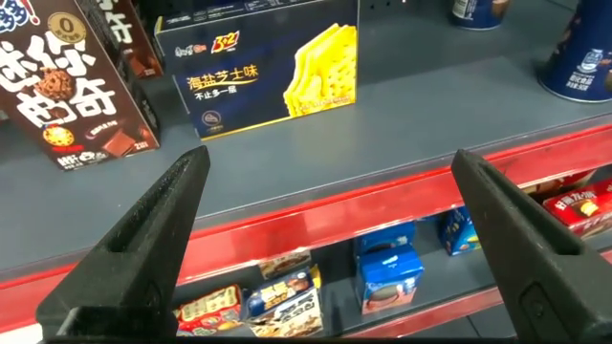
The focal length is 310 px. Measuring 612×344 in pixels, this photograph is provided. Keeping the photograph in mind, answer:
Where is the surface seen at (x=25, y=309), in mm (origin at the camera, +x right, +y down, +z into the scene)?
(-202, 97, 224)

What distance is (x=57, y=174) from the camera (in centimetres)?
28.1

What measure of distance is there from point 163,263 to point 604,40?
360 mm

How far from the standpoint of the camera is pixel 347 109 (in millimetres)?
314

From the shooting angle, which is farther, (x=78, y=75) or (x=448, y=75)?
(x=448, y=75)

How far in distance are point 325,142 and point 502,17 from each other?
0.325 m

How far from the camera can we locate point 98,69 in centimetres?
23.2

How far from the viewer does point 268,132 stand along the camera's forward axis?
297mm

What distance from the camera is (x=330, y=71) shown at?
0.285m

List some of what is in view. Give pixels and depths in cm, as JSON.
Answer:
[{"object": "brown box", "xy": [66, 86], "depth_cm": 23.2}, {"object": "dark blue box", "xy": [268, 71], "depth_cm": 26.7}]

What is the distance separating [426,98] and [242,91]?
0.183 metres

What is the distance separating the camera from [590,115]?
0.281 metres

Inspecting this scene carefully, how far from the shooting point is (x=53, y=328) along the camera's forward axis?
0.210 ft

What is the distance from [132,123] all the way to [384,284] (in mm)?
422

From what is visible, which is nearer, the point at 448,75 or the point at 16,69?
the point at 16,69

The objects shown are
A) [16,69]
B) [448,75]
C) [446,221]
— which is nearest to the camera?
[16,69]

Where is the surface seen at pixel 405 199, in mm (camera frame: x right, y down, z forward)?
(84, 20, 257)

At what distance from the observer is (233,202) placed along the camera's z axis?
0.796 feet
